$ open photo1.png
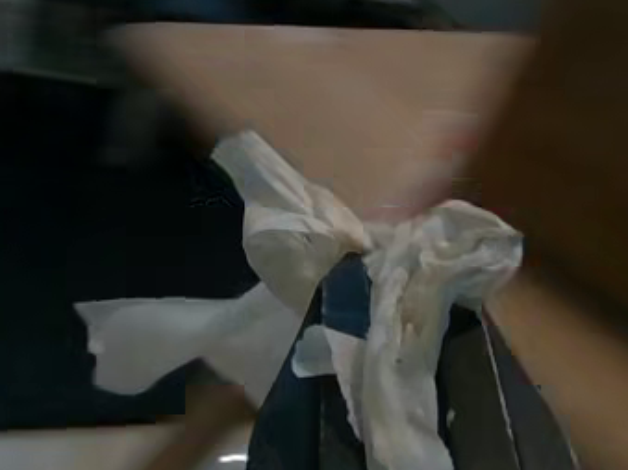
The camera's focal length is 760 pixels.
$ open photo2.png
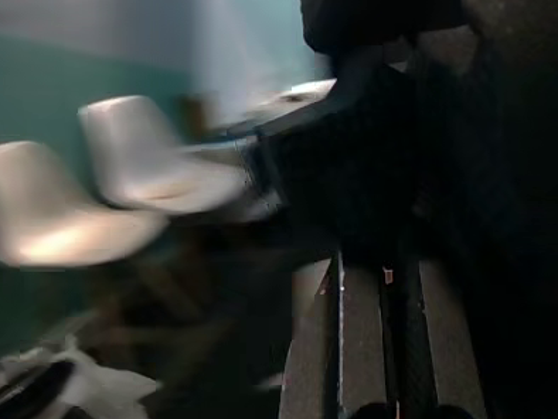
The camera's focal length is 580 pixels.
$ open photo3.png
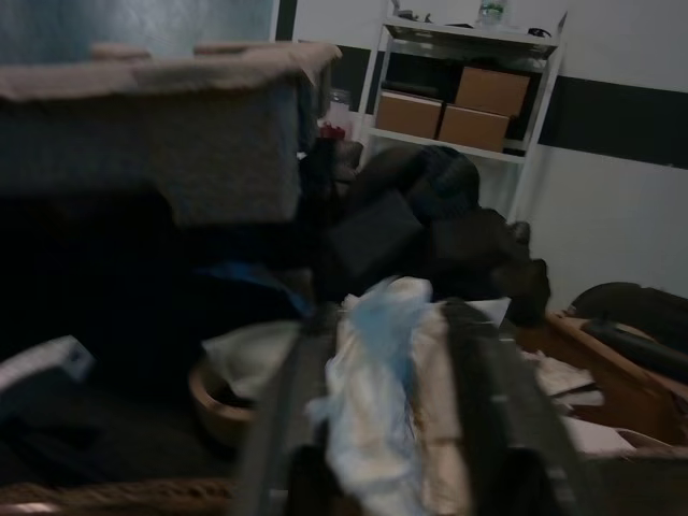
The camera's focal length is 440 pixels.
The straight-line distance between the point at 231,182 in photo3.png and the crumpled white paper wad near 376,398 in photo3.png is 0.136 m.
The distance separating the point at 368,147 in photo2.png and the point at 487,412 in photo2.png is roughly 0.038 m.
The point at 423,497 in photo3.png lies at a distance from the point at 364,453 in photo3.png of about 0.012 m.
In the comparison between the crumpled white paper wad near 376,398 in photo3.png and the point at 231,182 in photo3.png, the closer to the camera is the crumpled white paper wad near 376,398 in photo3.png.
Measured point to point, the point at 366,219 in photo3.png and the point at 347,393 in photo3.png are 0.130 m apart.
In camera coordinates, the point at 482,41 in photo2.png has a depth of 0.061 m.
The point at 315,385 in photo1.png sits 0.076 m from the camera.
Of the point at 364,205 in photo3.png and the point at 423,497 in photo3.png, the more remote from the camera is the point at 364,205 in photo3.png.
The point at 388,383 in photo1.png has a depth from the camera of 0.074 m.
